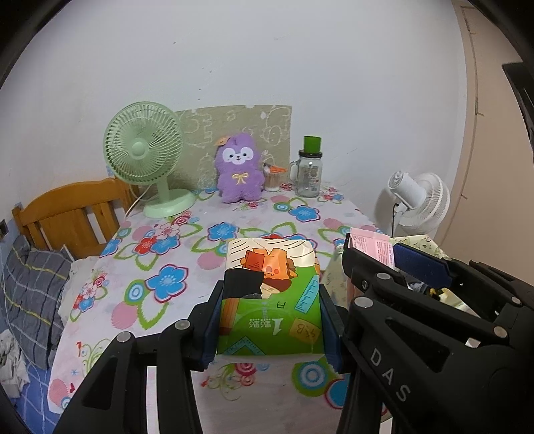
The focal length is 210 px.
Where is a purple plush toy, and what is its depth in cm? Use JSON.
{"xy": [238, 166], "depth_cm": 56.6}
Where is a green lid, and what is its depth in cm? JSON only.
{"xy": [312, 145], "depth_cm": 54.8}
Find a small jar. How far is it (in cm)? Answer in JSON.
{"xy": [272, 180], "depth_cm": 64.3}
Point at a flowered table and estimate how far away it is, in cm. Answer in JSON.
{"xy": [233, 230], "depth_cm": 47.3}
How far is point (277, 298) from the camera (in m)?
0.10
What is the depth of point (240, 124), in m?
0.60
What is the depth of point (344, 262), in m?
0.13
